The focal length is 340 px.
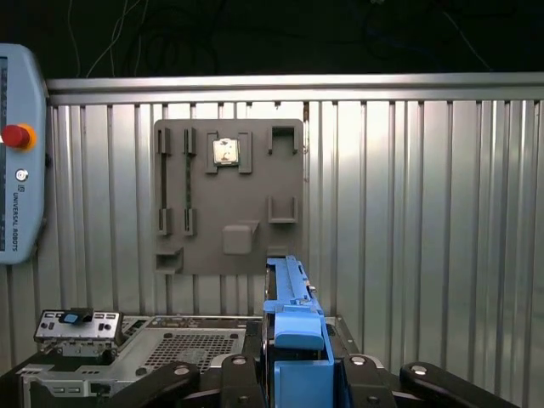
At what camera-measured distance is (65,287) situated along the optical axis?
492 millimetres

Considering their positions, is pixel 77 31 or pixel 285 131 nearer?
pixel 285 131

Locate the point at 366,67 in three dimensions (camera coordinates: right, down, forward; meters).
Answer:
(0.361, -0.538, 1.276)

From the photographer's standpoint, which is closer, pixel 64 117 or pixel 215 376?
pixel 215 376

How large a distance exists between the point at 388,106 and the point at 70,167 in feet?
1.51

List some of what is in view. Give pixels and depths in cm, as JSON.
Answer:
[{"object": "disk", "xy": [291, 310], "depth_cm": 13.5}, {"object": "grey fixture plate", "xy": [228, 195], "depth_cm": 46.8}, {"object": "teach pendant", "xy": [17, 153], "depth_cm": 44.5}]

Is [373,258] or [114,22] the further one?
[114,22]

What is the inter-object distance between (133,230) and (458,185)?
46.8cm

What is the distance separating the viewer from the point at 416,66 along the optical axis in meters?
1.27

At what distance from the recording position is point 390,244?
1.562ft

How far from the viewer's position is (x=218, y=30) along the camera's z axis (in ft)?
4.20

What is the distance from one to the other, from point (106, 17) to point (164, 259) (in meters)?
1.28

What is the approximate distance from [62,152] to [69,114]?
56 millimetres

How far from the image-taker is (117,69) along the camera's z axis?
4.289 ft

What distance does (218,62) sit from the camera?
128.6cm

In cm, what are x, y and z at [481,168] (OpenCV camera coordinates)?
(29.3, -5.6, 46.6)

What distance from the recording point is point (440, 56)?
50.05 inches

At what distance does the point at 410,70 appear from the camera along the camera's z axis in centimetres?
127.6
